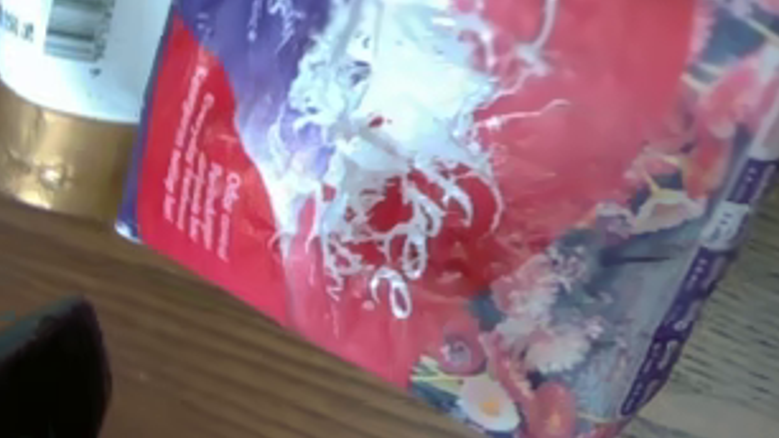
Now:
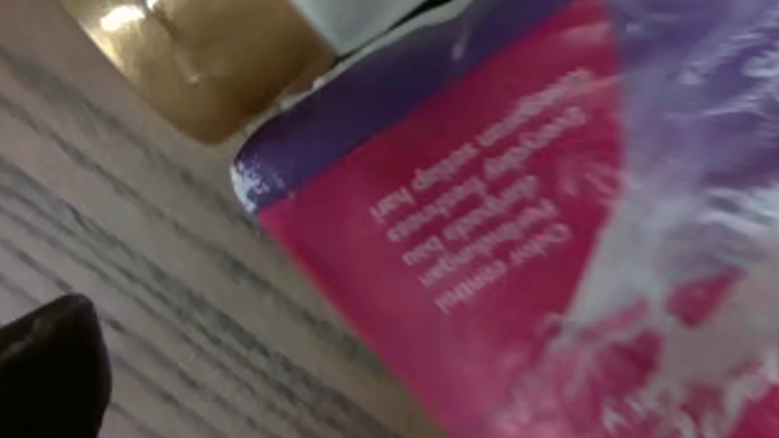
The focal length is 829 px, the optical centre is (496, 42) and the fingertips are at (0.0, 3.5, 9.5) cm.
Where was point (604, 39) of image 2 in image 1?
[196, 42]
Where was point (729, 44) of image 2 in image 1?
out of view
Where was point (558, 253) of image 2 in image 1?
[248, 191]
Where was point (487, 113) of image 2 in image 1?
[173, 126]
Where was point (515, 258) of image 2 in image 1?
[226, 207]
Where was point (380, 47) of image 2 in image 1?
[147, 111]
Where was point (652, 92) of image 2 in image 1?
[238, 57]
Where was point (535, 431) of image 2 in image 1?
[314, 315]
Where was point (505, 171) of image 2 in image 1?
[193, 156]
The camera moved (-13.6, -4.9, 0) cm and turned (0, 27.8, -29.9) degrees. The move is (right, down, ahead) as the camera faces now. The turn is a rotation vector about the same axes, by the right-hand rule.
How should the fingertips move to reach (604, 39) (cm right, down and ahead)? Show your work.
In image 1: (196, 42)
Lens distortion: small
Corrected for the turn = (196, 42) rotated by (0, -27.8, 29.9) degrees = (-325, -294)
Disparity in x = -325 - 604 = -929 px
Pixels from centre = -325 - 496 = -821 px
Depth = (focal length * move right - pixels from centre * move ahead) / disparity = (829 * (-13.6) - (-821) * 0) / (-929) = (-11274.4 - 0) / (-929) = -11274.4 / (-929) = 12.1 cm
Right of the camera = (x - centre x) * depth / focal length = (604 - 496) * 12.1 / 829 = 1.6 cm
Down from the camera = (y - centre y) * depth / focal length = (39 - 42) * 12.1 / 829 = 0.0 cm
From the fingertips = (right, down, depth) - fingertips = (1.6, 0.0, 12.1) - (0.0, 3.5, 9.5) = (1.6, -3.5, 2.6) cm
Between the fingers? no
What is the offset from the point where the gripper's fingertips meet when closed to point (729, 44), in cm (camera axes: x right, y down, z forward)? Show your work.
In image 1: out of view, so can't triangulate
Depth ≈ 12.0 cm
Right of the camera = (x - centre x) * depth / focal length = (729 - 496) * 12.0 / 829 = 3.4 cm
Down from the camera = (y - centre y) * depth / focal length = (44 - 42) * 12.0 / 829 = 0.0 cm
From the fingertips = (right, down, depth) - fingertips = (3.4, 0.0, 12.0) - (0.0, 3.5, 9.5) = (3.4, -3.5, 2.5) cm
Between the fingers? no
